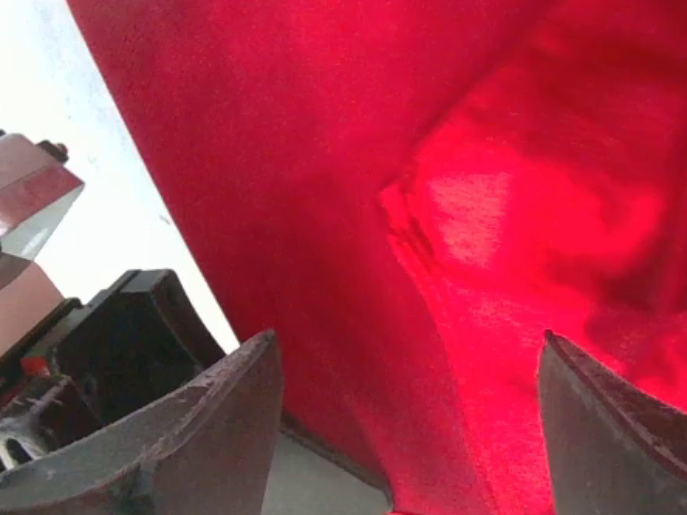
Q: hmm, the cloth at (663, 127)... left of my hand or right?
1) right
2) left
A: 1
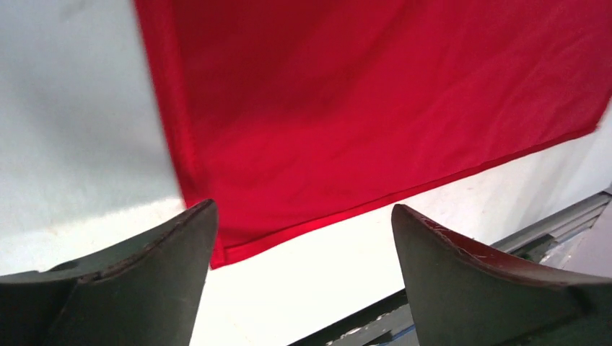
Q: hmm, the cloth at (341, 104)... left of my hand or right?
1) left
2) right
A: 2
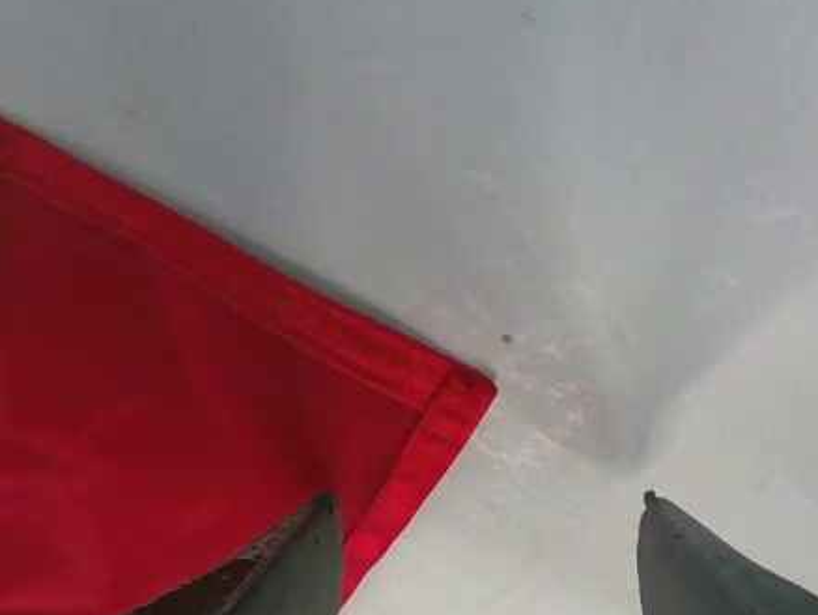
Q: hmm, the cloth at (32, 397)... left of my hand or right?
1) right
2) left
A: 2
